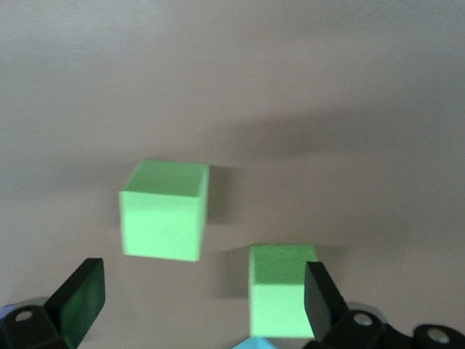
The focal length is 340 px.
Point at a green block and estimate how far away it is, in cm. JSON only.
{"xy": [164, 198], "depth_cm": 25.6}
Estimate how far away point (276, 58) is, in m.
0.272
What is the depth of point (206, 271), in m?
0.354
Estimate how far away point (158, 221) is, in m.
0.264
